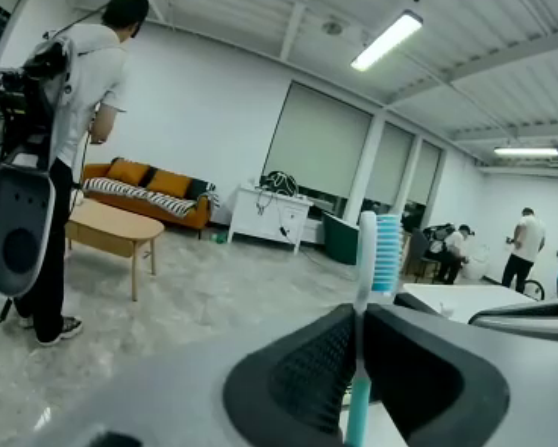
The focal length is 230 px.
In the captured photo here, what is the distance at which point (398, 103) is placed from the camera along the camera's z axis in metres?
2.935

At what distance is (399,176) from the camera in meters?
3.869

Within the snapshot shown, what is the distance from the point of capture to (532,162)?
2621 millimetres

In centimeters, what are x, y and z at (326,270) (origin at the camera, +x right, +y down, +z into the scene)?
(59.6, 62.1, 296.0)

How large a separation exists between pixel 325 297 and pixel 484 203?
462.1cm

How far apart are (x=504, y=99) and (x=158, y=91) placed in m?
4.843

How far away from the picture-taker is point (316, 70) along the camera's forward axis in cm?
299.3

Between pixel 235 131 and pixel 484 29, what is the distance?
131.19 inches

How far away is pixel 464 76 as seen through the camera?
1.603m

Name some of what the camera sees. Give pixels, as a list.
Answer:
- standing person (76, 134)
- low wooden table (115, 231)

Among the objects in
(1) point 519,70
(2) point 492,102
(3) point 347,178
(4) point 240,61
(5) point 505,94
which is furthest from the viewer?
(3) point 347,178

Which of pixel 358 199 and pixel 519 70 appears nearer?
pixel 519 70

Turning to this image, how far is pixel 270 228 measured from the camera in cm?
319.7

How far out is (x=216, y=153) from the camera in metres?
3.425

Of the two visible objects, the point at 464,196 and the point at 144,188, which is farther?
the point at 464,196

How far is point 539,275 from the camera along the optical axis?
2.492 m

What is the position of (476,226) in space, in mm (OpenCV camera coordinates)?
(4477, 204, 4029)

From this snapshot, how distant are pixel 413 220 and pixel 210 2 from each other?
195.29 inches
